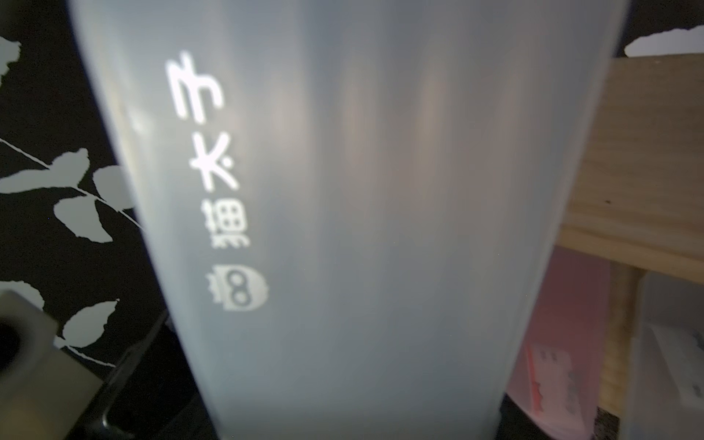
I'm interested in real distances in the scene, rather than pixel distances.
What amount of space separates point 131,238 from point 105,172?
0.125 m

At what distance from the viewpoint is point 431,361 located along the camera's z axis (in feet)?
0.174

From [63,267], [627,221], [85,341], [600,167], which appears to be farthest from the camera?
[85,341]

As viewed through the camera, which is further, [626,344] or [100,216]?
[100,216]

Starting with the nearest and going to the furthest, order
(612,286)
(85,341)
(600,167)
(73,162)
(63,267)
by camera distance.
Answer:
(600,167) → (612,286) → (73,162) → (63,267) → (85,341)

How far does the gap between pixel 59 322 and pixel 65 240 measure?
14.7cm

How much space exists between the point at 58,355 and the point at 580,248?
0.770 m

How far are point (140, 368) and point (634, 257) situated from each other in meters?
0.270

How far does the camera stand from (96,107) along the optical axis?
40.8 centimetres

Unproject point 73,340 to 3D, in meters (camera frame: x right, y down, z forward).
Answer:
(-0.523, 0.202, 0.469)

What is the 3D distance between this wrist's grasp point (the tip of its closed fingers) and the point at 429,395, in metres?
0.046

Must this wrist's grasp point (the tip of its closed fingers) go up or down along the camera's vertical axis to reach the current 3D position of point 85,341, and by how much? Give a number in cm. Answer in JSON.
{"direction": "down", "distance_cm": 16.0}

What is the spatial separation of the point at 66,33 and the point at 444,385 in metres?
0.613

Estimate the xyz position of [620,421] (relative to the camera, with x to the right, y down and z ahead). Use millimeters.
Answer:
(247, 164, 222)

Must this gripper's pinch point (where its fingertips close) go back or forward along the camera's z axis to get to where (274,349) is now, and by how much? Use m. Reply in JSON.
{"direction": "back", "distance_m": 0.043}

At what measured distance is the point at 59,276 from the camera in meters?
0.430

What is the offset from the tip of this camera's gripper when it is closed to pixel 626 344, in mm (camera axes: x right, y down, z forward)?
(288, 63, 160)

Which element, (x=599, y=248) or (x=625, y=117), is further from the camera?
(x=625, y=117)

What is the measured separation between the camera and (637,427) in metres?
0.216

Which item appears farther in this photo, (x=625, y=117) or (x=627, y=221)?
(x=625, y=117)

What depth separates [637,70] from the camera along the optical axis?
198 mm

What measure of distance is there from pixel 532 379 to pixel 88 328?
0.735 metres

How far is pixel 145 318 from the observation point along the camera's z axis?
55.4cm

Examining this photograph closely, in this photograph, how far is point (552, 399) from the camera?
0.787 ft

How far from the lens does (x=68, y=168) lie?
40.2 centimetres

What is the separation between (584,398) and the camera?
234 mm

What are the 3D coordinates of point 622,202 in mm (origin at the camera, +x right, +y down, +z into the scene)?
(151, -12, 136)
